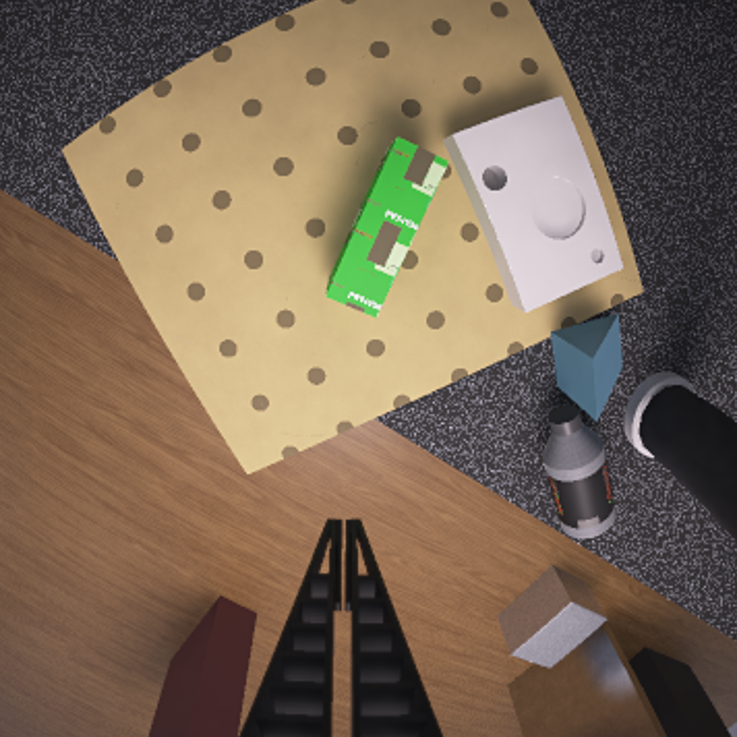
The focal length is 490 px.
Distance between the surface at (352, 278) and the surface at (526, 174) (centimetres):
16 cm
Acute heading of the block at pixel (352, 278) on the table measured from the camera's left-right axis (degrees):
65 deg
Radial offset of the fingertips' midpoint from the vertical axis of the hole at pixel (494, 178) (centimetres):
17 cm
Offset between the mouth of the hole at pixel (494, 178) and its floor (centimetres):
2 cm
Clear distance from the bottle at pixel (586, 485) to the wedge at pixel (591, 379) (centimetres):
1 cm
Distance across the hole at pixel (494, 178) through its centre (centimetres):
2 cm
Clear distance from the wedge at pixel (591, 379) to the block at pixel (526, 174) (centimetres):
4 cm
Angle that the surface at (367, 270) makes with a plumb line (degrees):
90 deg
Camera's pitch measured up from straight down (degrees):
19 deg
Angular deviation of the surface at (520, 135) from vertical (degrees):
90 deg
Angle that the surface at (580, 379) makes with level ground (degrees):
90 deg
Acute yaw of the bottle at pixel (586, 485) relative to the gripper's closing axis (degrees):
64 deg
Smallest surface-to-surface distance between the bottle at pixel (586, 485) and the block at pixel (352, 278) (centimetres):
19 cm
